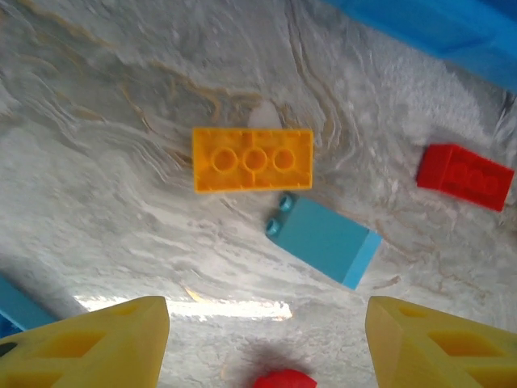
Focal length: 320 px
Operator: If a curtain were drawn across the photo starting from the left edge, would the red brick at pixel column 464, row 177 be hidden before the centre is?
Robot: No
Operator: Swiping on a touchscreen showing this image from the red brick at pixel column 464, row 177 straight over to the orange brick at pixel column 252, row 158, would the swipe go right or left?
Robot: Left
